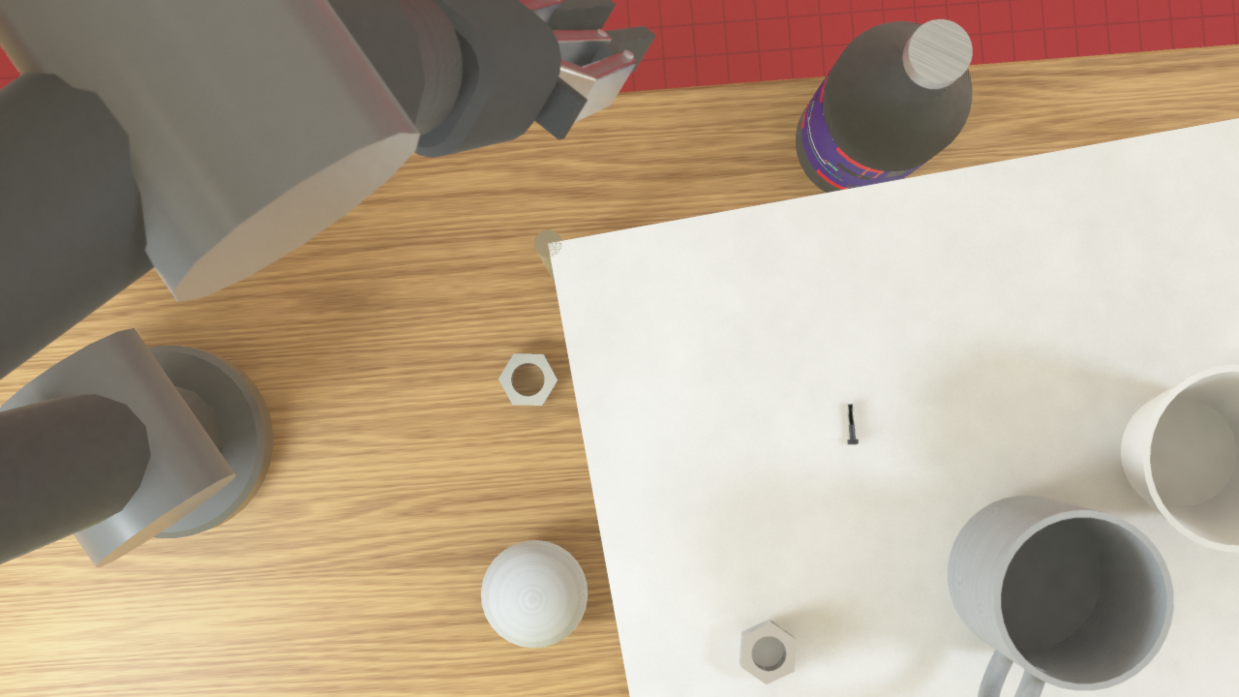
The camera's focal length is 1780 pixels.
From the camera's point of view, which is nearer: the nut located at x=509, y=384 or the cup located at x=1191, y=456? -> the cup
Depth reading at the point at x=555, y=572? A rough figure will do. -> 42 in
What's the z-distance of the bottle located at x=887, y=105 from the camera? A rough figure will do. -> 36 in
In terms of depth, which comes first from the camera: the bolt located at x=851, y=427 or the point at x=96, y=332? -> the bolt located at x=851, y=427
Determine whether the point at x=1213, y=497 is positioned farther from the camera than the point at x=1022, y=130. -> no
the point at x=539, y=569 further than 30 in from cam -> yes
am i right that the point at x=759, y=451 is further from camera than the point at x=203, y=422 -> no
